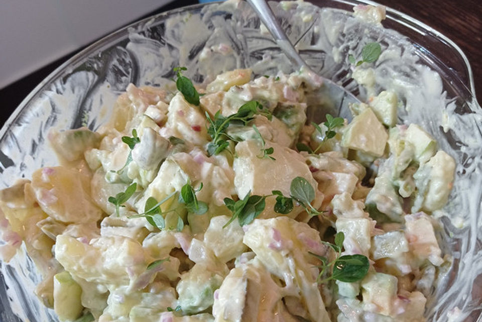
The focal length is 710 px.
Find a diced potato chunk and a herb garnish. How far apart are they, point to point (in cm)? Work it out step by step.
Diced potato chunk: at (65, 194), depth ~ 34.1 cm
Herb garnish: at (281, 204), depth ~ 32.0 cm
Gap across the image ~ 10.2 cm
Depth gap = 34.1 - 32.0 = 2.1 cm
Straight-line distance = sqrt(gap across the image**2 + depth gap**2) = sqrt(10.2**2 + 2.1**2) = 10.4 cm
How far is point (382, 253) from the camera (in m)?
0.312
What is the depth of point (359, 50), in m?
0.389
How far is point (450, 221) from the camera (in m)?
0.334
